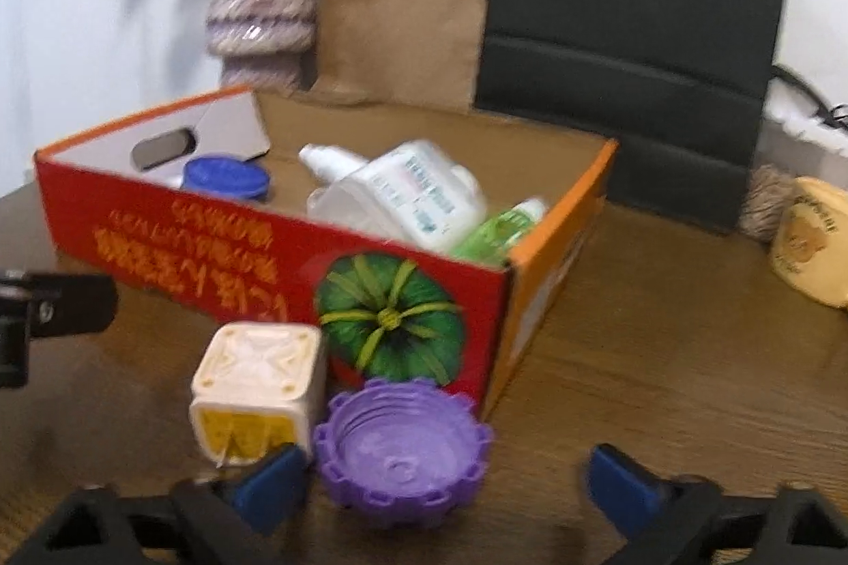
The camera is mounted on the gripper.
Reading the photo as a north-up map, which of the yellow bear mug or the purple notched bottle cap near (400,452) would you reach first when walking in from its southern edge?
Answer:
The purple notched bottle cap.
Suppose the purple notched bottle cap near (400,452) was accidentally set down in the yellow bear mug's spot. To return it, should it go left or right in this view?
Answer:
Left.
If a lamp at the camera lit two equally pale objects, which would get more light, the purple notched bottle cap near (400,452) or the blue round lid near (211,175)?
Answer:
The purple notched bottle cap.
To close the gap between the purple notched bottle cap near (400,452) and the blue round lid by moving only the purple notched bottle cap near (400,452), which way should the arm slide it in the image, left or right?
Answer:
Left.
If the two objects were actually the same size, which would look smaller in the image, the yellow bear mug or the purple notched bottle cap near (400,452)?
Answer:
The yellow bear mug.
After rotating the photo 90 degrees counterclockwise, is the yellow bear mug lower or higher than the blue round lid?
Answer:
Higher.
